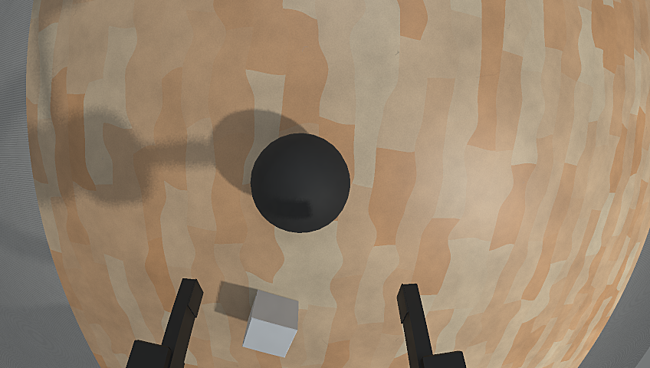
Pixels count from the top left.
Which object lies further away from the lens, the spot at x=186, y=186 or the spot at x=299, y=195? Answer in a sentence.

When the spot at x=186, y=186 and the spot at x=299, y=195 are compared by camera distance, the farther is the spot at x=186, y=186.

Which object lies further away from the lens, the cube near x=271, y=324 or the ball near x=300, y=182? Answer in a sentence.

When the cube near x=271, y=324 and the ball near x=300, y=182 are compared by camera distance, the farther is the cube.

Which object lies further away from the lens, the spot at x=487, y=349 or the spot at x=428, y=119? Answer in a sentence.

When the spot at x=487, y=349 and the spot at x=428, y=119 are compared by camera distance, the farther is the spot at x=487, y=349.

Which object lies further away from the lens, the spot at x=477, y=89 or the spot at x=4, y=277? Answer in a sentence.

When the spot at x=477, y=89 and the spot at x=4, y=277 are compared by camera distance, the farther is the spot at x=4, y=277.

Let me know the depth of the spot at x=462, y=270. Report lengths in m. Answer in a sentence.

Measured from the camera, the spot at x=462, y=270 is 0.268 meters away.

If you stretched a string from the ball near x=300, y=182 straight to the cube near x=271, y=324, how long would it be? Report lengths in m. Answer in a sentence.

The ball near x=300, y=182 and the cube near x=271, y=324 sit about 0.135 meters from each other.

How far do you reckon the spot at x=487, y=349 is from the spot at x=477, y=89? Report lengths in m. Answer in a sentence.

In the real scene, the spot at x=487, y=349 and the spot at x=477, y=89 are separated by 0.329 meters, point to point.

